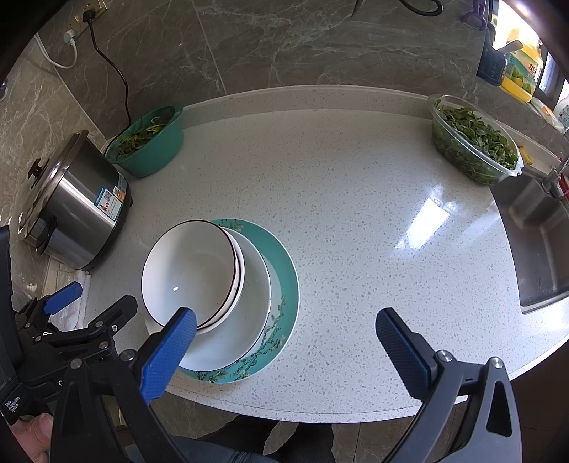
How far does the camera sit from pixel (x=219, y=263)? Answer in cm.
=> About 25.0 cm
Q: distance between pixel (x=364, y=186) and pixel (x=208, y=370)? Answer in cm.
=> About 32.1 cm
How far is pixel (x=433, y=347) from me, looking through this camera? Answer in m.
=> About 0.199 m
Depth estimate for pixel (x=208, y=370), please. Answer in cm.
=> About 19.6 cm
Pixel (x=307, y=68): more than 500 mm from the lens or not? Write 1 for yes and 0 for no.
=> 0
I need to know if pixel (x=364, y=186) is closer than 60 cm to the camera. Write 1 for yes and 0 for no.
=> 1
